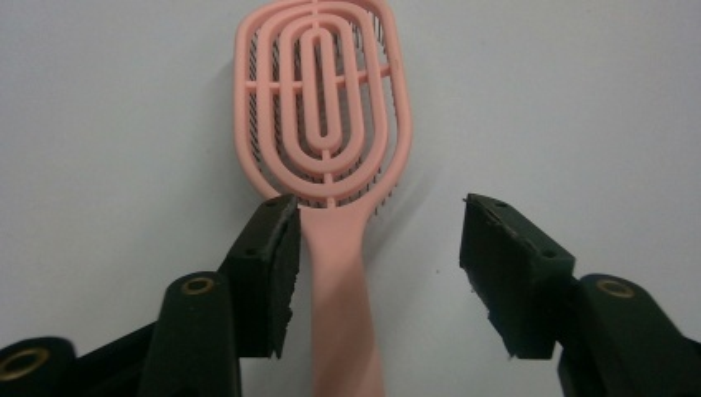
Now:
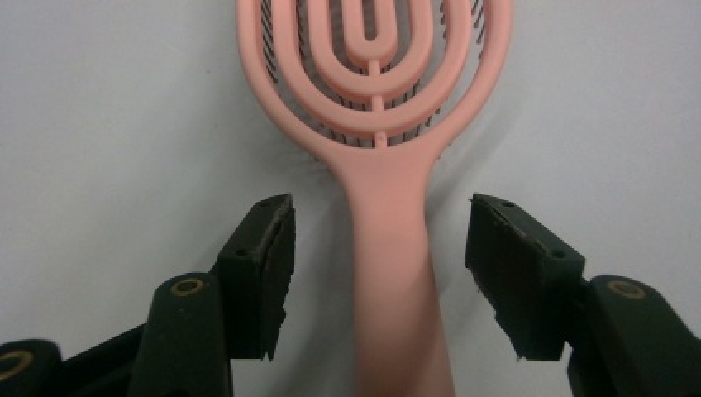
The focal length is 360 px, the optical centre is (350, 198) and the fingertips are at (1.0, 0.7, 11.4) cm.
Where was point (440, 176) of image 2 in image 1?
[379, 227]
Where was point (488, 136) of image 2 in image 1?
[414, 198]
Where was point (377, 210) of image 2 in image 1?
[327, 250]
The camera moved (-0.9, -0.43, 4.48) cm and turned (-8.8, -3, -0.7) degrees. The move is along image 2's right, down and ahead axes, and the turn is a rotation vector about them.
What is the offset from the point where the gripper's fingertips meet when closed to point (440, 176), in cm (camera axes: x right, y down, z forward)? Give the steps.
Match in image 1: (379, 227)
Lens distortion: small
Without the rotation = (379, 227) rotated by (8.8, 3, 0.7) degrees = (398, 172)
Parallax in x = 398 - 440 = -42 px
Pixels from centre = 398 - 350 = 48 px
Depth = (focal length × move right - pixels from centre × move ahead) / parallax = (360 × (-0.9) - 48 × 4.48) / (-42) = (-324 - 215.04) / (-42) = -539.04 / (-42) = 12.8 cm
Right of the camera = (x - centre x) × depth / focal length = (440 - 350) × 12.8 / 360 = 3.2 cm
Down from the camera = (y - centre y) × depth / focal length = (176 - 198) × 12.8 / 360 = -0.8 cm
Offset = (right, down, depth) - fingertips = (3.2, -0.8, 12.8) - (1.0, 0.7, 11.4) = (2.2, -1.5, 1.4) cm
Would closing now pinch that exact spot? no
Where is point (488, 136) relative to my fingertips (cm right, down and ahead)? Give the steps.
Match in image 1: (414, 198)
Lens distortion: small
Without the rotation = (414, 198) rotated by (8.8, 3, 0.7) degrees = (435, 143)
Parallax in x = 435 - 488 = -53 px
Pixels from centre = 435 - 350 = 85 px
Depth = (focal length × move right - pixels from centre × move ahead) / parallax = (360 × (-0.9) - 85 × 4.48) / (-53) = (-324 - 380.8) / (-53) = -704.8 / (-53) = 13.3 cm
Right of the camera = (x - centre x) × depth / focal length = (488 - 350) × 13.3 / 360 = 5.1 cm
Down from the camera = (y - centre y) × depth / focal length = (136 - 198) × 13.3 / 360 = -2.3 cm
Offset = (right, down, depth) - fingertips = (5.1, -2.3, 13.3) - (1.0, 0.7, 11.4) = (4.1, -3.0, 1.9) cm
Would closing now pinch that exact spot? no
